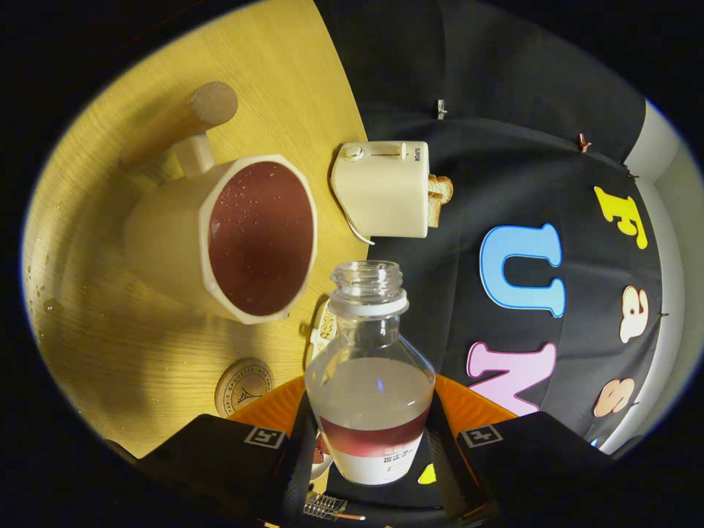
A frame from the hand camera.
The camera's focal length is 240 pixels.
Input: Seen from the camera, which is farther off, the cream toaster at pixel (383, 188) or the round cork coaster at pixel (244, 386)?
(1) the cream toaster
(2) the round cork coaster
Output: (1) the cream toaster
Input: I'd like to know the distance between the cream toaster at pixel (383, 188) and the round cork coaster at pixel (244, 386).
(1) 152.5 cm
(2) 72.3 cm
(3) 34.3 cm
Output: (3) 34.3 cm
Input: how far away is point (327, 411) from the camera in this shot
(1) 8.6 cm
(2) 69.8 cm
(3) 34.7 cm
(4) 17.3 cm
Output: (1) 8.6 cm
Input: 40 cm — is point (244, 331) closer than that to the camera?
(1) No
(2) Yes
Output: (2) Yes
